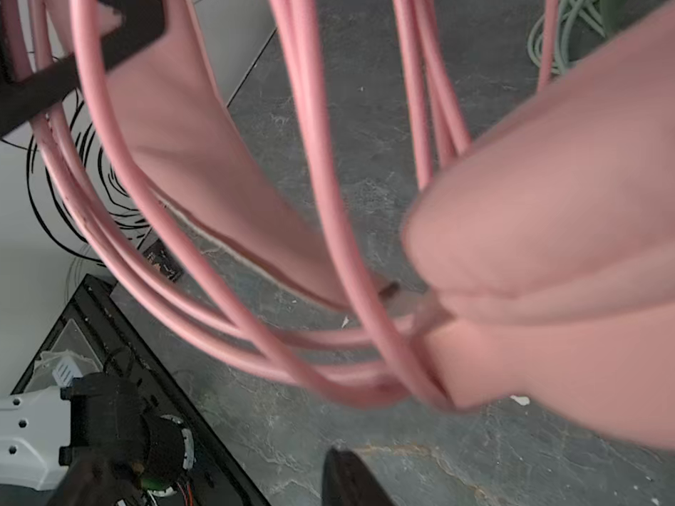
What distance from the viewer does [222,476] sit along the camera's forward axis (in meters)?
0.457

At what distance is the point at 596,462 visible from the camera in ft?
1.219

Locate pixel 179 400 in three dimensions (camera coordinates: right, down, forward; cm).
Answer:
(-17.6, 15.2, 51.9)

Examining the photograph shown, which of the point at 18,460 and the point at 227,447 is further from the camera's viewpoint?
the point at 227,447

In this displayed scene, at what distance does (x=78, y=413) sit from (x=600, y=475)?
370mm

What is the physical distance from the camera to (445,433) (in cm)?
40.9

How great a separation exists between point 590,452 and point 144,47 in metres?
0.363

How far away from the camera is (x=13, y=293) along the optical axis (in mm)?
594

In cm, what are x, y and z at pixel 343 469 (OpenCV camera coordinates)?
(0.0, 3.5, 9.2)

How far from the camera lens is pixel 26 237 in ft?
1.894

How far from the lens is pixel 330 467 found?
9.6 centimetres

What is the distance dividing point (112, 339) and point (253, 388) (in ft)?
0.782

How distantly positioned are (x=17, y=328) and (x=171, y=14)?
0.641 meters

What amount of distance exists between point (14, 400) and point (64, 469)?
0.207 feet

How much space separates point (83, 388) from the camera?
37.6cm

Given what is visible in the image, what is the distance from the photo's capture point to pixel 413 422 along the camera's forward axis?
42.1cm

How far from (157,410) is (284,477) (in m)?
0.165

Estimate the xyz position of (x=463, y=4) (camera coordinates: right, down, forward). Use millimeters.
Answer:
(129, -253, 545)

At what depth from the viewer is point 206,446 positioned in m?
0.479
